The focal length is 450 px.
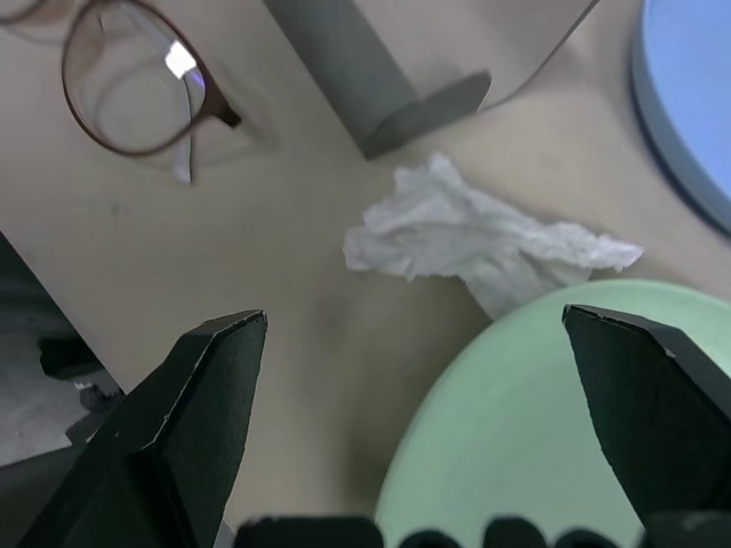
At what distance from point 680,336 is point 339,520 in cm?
6.4

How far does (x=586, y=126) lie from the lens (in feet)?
0.634

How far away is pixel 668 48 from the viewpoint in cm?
19.7

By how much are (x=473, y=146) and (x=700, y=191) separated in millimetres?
97

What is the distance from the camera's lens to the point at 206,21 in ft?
0.592

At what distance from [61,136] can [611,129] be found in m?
0.222

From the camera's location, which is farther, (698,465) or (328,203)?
(328,203)

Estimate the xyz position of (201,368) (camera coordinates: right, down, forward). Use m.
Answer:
(-0.025, 0.015, 0.071)

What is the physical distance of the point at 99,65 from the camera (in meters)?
0.170

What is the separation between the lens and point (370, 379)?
16.0 centimetres

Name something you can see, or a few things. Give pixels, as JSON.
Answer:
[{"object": "mint green plate", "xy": [549, 422]}]

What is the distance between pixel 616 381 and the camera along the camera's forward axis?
0.084m

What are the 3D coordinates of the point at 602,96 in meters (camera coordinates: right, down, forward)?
(0.108, -0.079, 0.198)

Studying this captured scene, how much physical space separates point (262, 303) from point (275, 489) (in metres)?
0.063

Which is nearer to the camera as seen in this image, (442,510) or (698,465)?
(698,465)

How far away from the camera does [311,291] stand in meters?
0.164

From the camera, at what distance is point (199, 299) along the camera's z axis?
15.8 centimetres

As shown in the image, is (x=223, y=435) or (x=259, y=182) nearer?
(x=223, y=435)
